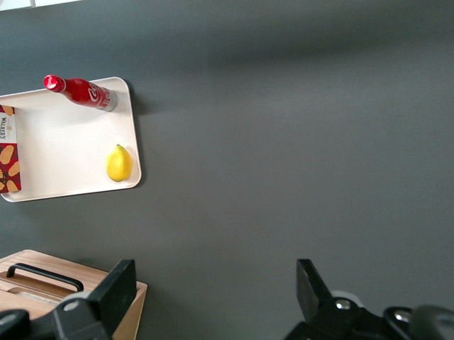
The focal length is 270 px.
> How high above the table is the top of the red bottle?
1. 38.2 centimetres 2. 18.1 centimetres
2
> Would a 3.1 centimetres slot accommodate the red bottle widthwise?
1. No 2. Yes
1
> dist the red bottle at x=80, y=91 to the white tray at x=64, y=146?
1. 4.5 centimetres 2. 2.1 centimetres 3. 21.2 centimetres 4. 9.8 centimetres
3
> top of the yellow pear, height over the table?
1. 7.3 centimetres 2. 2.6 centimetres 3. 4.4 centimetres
3
